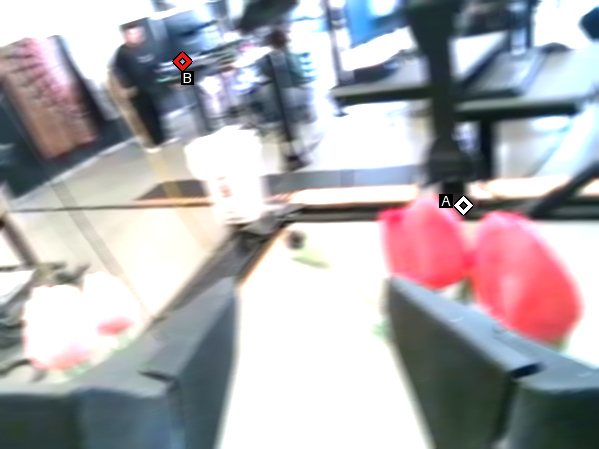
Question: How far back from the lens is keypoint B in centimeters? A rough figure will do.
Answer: The depth is 417 centimetres.

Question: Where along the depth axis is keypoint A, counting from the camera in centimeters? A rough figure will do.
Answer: I'd estimate 79 centimetres.

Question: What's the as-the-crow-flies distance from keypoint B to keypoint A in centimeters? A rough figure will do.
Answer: Roughly 408 centimetres in a straight line.

